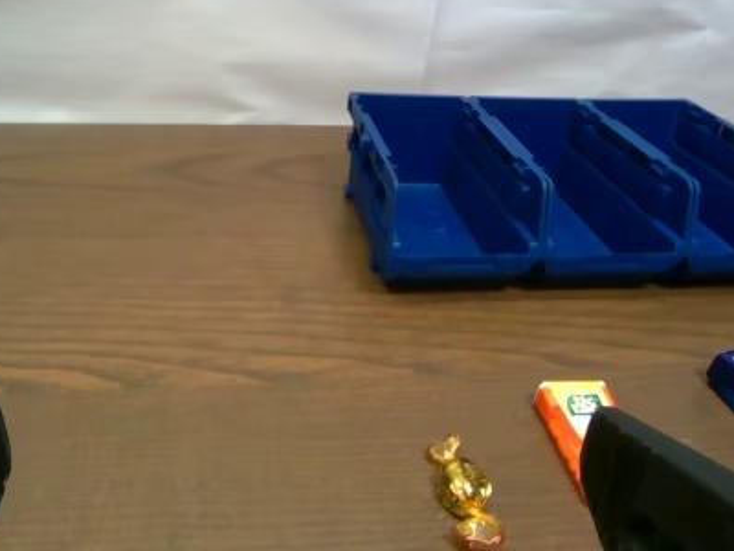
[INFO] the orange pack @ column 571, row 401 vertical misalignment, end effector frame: down by 144 mm
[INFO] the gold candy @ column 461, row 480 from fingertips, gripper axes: right by 78 mm, down by 154 mm and forward by 124 mm
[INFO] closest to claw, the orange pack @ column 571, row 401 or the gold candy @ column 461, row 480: gold candy
